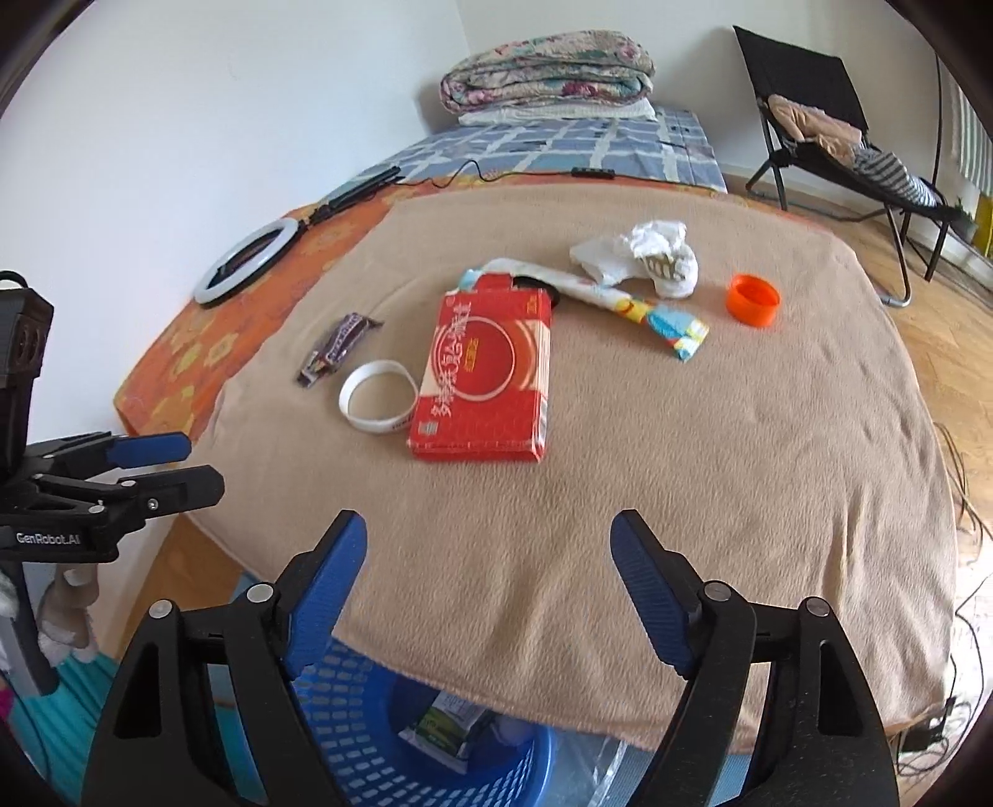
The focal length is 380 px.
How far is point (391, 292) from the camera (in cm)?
35.7
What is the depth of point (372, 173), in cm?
89.7
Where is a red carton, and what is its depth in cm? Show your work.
Location: (484, 388)
Edges: (427, 366), (548, 370)
Span in the image = sqrt((548 - 427)^2 + (370 - 366)^2) = 121 px
Physical span: about 7.8 cm
Depth = focal length * physical span / span in the image = 380 * 7.8 / 121 = 24.5 cm
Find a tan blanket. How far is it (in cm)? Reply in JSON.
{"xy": [781, 458], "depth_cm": 18.0}
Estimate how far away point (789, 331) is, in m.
0.235
